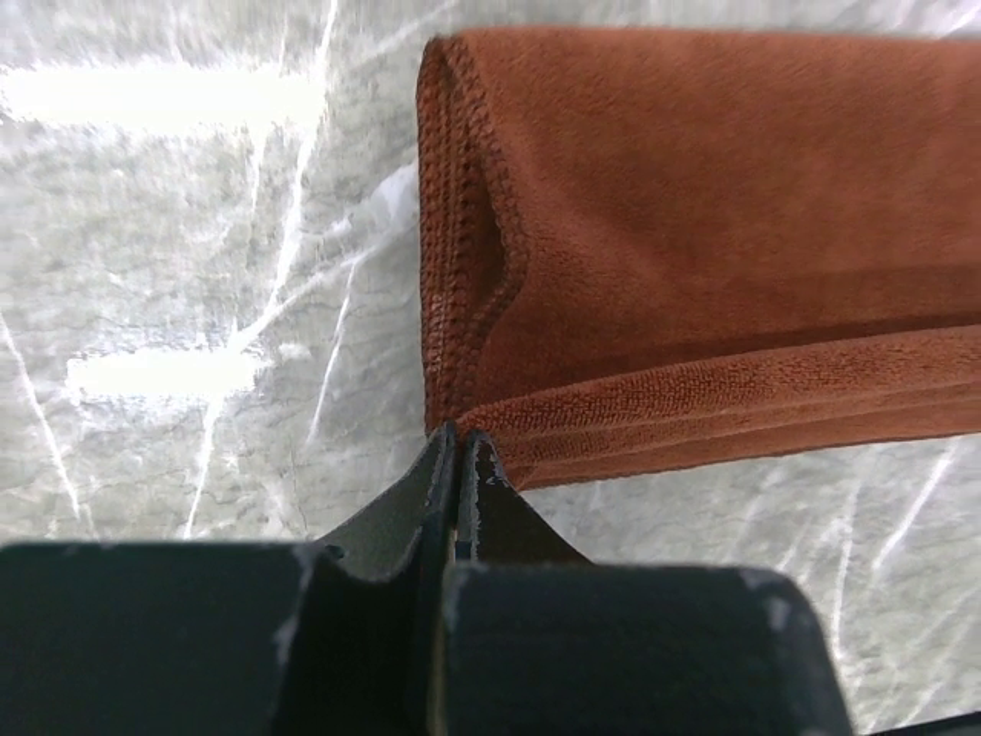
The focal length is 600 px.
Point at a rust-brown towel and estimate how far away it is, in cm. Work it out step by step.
Pixel: (702, 241)
Edges: (698, 32), (698, 463)
Span in pixels = 463 - 32 = 431 px
Real span ≈ 14.1 cm
Distance = focal length * real span / span in pixels = 600 * 14.1 / 431 = 19.6 cm
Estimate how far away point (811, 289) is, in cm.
20.3
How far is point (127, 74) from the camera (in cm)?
15.2
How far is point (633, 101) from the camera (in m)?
0.173
